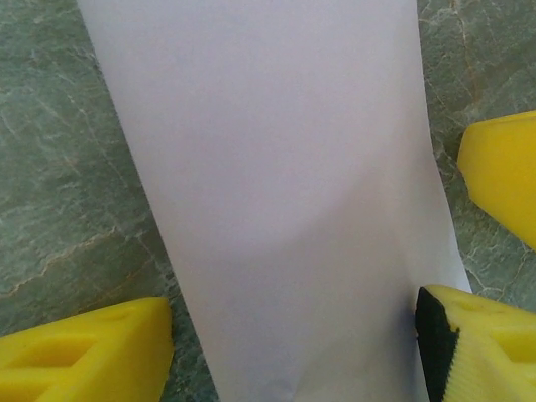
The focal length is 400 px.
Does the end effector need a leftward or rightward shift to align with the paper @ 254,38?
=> Left
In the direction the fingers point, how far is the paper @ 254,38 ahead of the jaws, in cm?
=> 4.0 centimeters
